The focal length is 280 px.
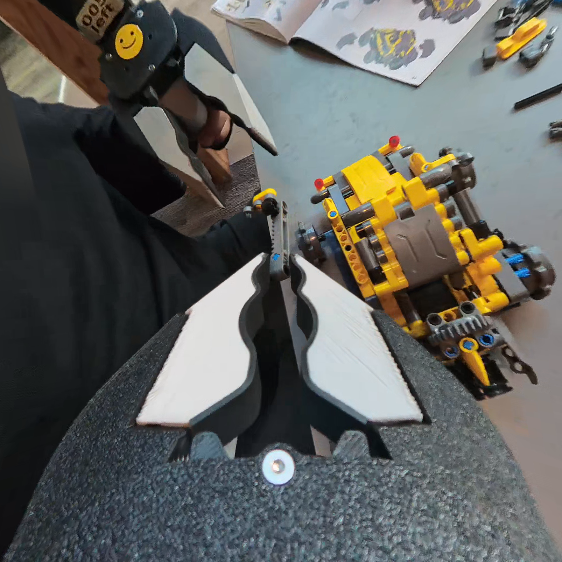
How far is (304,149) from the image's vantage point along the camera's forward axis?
11.49 inches

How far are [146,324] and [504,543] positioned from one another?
0.815 feet

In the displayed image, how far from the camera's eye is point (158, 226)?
0.32 metres

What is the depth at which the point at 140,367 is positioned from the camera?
75mm

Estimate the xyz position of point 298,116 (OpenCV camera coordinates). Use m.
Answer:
(0.019, -0.176, 0.307)

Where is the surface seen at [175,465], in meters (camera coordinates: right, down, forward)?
(-0.019, 0.034, 0.051)

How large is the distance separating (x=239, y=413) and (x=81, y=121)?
422 millimetres

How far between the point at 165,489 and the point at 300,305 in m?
0.07

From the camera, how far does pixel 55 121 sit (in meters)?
0.30

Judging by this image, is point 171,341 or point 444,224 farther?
point 444,224

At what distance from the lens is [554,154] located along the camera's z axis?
20.3 centimetres

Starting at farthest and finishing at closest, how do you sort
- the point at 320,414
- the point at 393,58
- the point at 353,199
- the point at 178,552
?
the point at 393,58 → the point at 353,199 → the point at 320,414 → the point at 178,552

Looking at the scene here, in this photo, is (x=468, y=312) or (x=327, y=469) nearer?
(x=327, y=469)

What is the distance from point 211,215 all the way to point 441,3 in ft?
3.57

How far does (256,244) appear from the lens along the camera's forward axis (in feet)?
1.30

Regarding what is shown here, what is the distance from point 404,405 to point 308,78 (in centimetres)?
35.9

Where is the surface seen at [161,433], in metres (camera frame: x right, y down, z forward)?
(-0.026, 0.033, 0.060)

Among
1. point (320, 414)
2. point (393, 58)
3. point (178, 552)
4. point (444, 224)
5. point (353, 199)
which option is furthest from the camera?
point (393, 58)

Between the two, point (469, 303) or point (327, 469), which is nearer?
point (327, 469)

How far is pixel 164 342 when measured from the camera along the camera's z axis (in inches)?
3.27

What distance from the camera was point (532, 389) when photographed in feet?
0.56

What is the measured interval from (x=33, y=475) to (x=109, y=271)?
139 millimetres

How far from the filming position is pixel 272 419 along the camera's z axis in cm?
24.7
